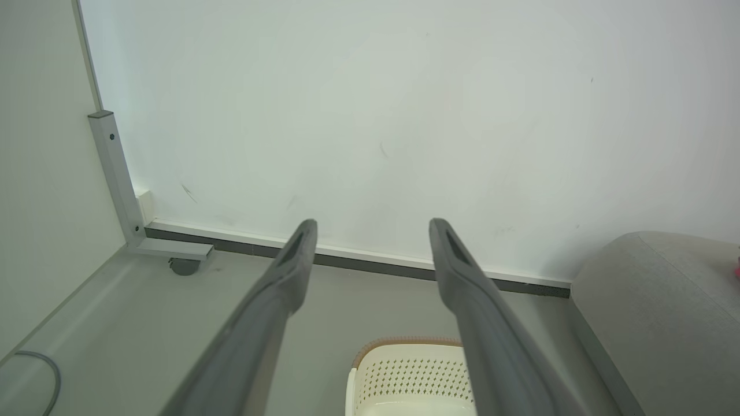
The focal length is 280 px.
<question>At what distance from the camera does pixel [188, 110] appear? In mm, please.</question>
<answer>Roughly 580 millimetres.</answer>
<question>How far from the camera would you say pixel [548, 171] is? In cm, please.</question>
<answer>64.6 centimetres.</answer>
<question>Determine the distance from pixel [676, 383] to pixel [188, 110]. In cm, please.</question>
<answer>About 104.0 centimetres.</answer>
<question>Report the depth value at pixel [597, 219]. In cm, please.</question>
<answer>Roughly 71.2 centimetres.</answer>
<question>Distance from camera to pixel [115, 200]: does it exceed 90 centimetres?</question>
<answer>no</answer>
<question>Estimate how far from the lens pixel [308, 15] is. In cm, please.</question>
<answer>Roughly 49.8 centimetres from the viewpoint.</answer>
